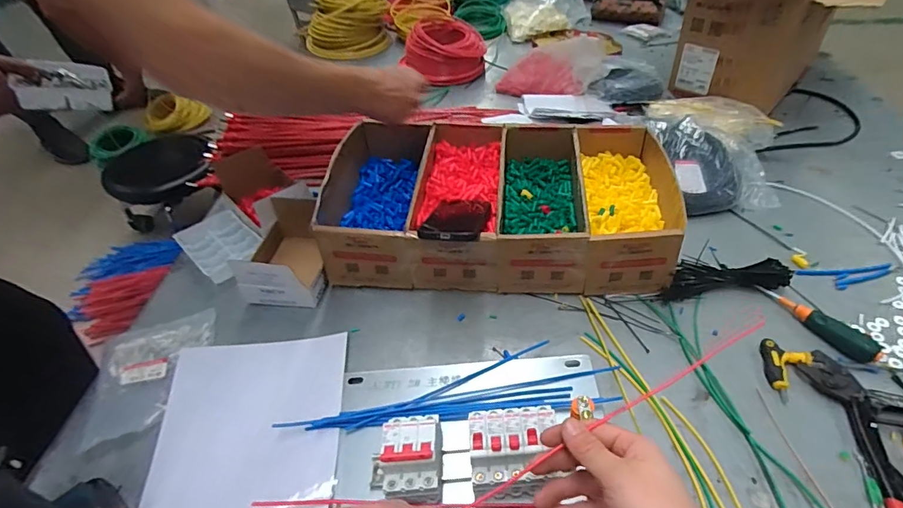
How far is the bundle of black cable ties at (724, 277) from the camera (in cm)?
69.3
